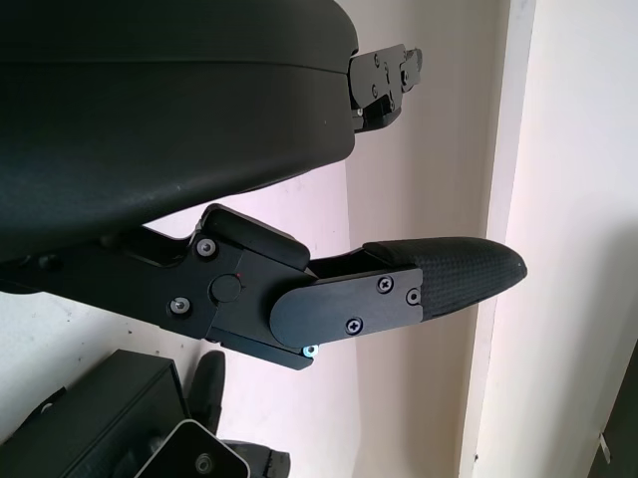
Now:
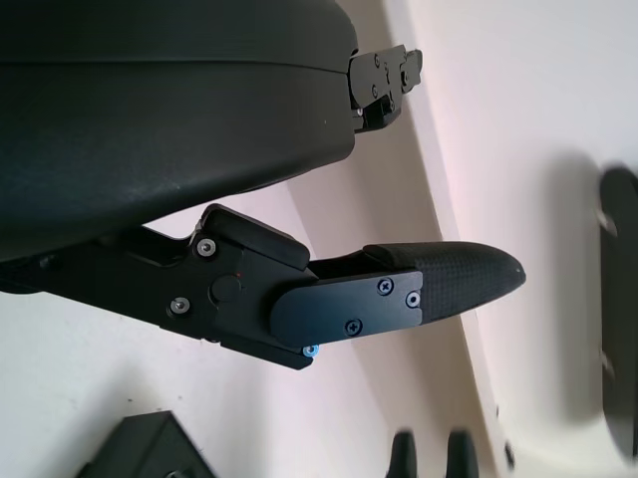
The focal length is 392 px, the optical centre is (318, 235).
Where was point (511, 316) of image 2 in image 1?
[520, 369]
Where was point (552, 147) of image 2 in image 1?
[627, 208]
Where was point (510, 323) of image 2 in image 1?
[516, 376]
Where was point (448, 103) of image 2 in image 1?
[532, 127]
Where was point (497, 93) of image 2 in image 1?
[590, 132]
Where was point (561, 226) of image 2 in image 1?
[606, 293]
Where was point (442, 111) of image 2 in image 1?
[523, 134]
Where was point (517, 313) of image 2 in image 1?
[527, 368]
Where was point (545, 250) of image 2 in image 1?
[580, 313]
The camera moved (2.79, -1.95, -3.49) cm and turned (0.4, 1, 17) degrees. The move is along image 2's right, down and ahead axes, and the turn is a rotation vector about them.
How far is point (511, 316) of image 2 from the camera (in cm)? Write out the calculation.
Match in image 1: (520, 369)
Lens distortion: small
Corrected for the turn = (520, 369) rotated by (-0.4, -1, -17) degrees = (542, 307)
Shift in x = 542 - 511 = 31 px
Pixels from centre = 542 - 318 = 224 px
Depth = (focal length * move right - pixels from centre * move ahead) / shift = (392 * 2.79 - 224 * (-3.49)) / 31 = (1093.68 - (-781.76)) / 31 = 1875.44 / 31 = 60.5 cm
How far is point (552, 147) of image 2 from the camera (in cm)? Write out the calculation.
Match in image 1: (627, 208)
Lens distortion: small
Corrected for the turn = (627, 208) rotated by (-0.4, -1, -17) degrees = (595, 124)
Shift in x = 595 - 552 = 43 px
Pixels from centre = 595 - 318 = 277 px
Depth = (focal length * move right - pixels from centre * move ahead) / shift = (392 * 2.79 - 277 * (-3.49)) / 43 = (1093.68 - (-966.73)) / 43 = 2060.41 / 43 = 47.9 cm
